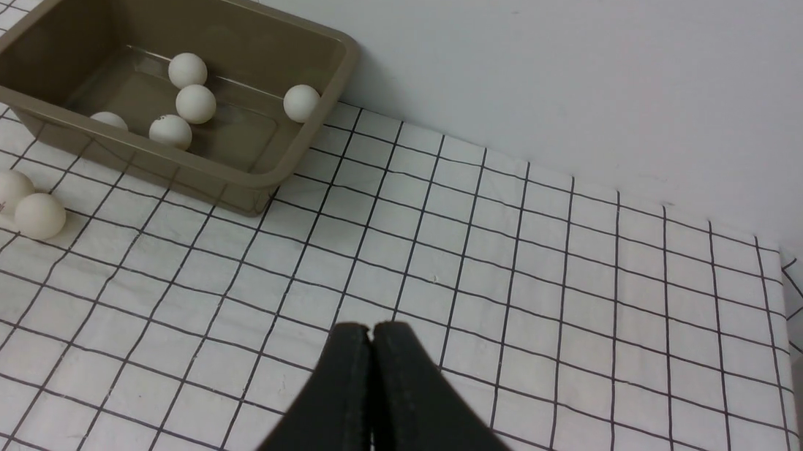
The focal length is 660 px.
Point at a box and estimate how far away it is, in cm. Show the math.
Pixel: (76, 64)
Edge pixels: (15, 25), (317, 132)
Span in the image = √((317 - 15)² + (132 - 25)²) = 320 px
Physical span ≈ 30.5 cm
Distance from the camera = focal length × physical span / span in the image = 660 × 30.5 / 320 = 62.9 cm
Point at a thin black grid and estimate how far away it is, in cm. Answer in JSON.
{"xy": [456, 291], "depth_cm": 60.1}
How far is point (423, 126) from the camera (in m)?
0.732
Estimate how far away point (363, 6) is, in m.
0.647
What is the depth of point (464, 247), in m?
0.634
